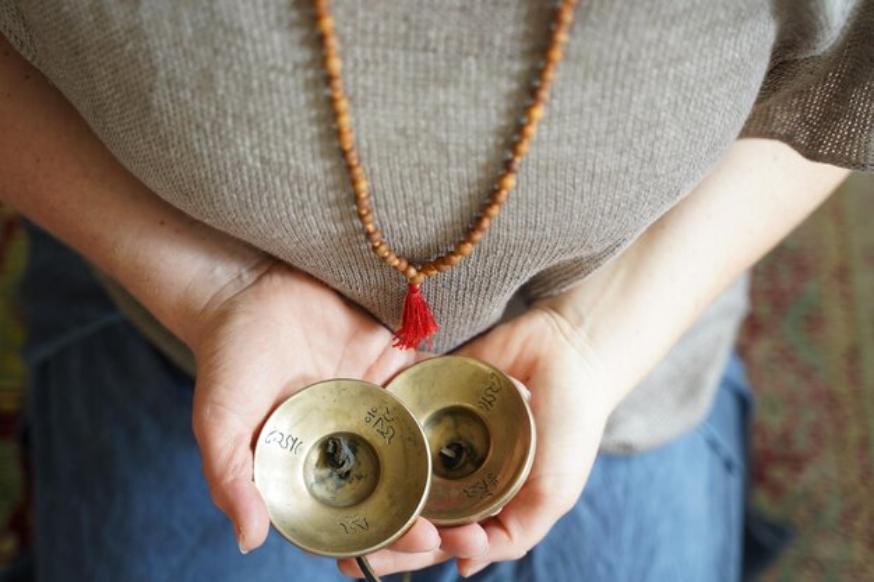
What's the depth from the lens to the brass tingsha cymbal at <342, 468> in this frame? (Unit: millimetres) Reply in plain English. Maybe 546 millimeters.
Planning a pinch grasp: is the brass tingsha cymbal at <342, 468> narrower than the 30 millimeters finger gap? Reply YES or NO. NO.
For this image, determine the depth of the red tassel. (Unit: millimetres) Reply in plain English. 541 millimeters from the camera.
